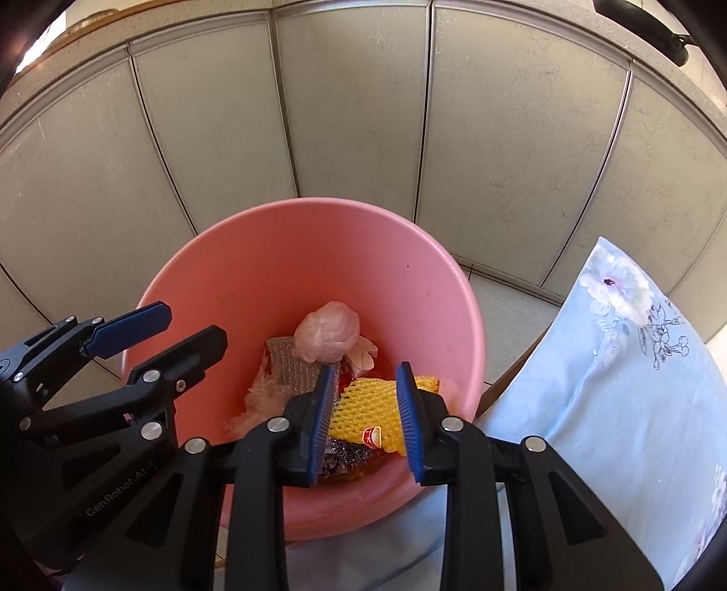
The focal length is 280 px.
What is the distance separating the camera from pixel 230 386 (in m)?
0.24

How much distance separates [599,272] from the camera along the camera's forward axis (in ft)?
0.56

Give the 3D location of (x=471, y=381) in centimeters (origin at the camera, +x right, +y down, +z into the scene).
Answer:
(5.0, 3.8, 12.1)

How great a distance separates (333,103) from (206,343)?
65.8cm

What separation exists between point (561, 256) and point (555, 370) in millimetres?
616

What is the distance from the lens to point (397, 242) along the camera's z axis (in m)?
0.20

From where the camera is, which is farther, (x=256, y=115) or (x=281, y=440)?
(x=256, y=115)

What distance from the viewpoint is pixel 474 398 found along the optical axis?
0.379ft

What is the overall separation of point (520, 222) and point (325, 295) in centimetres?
54.2

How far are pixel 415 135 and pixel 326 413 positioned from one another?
61.7 centimetres

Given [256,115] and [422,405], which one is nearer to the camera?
[422,405]

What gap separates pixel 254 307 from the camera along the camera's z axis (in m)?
0.25

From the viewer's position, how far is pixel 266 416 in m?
0.21

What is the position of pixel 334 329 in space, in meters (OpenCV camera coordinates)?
(-0.030, 0.028, 0.272)

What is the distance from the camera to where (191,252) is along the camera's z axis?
18.3 cm

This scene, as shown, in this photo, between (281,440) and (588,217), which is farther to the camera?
(588,217)

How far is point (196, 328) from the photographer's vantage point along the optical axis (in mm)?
198
